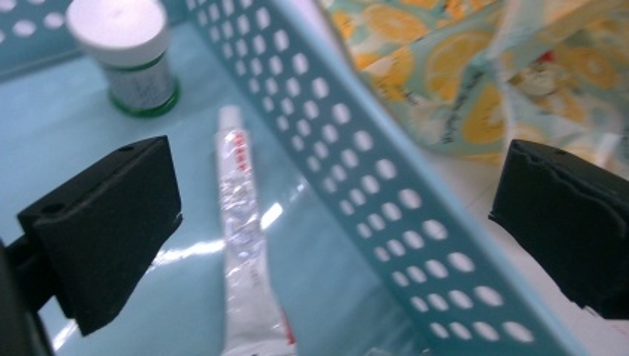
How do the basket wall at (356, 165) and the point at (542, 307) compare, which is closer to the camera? The point at (542, 307).
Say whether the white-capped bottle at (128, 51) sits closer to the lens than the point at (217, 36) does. Yes.
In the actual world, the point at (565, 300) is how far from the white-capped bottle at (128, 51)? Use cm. 28.3 cm.
